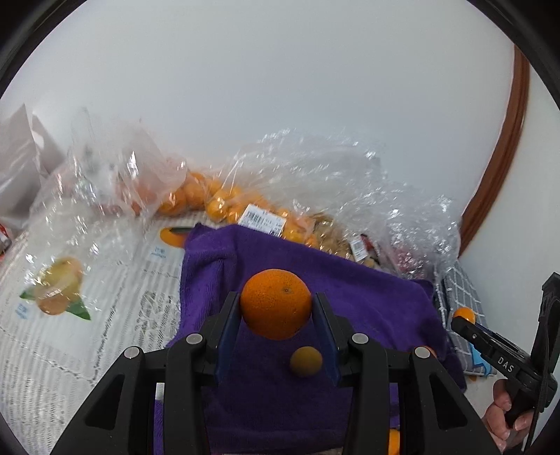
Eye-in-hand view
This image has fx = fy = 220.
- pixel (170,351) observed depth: 6.6 centimetres
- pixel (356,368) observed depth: 6.6 centimetres
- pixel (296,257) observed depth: 25.7 centimetres
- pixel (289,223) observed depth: 29.6 centimetres
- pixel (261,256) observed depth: 24.3 centimetres
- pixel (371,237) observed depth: 32.7 centimetres
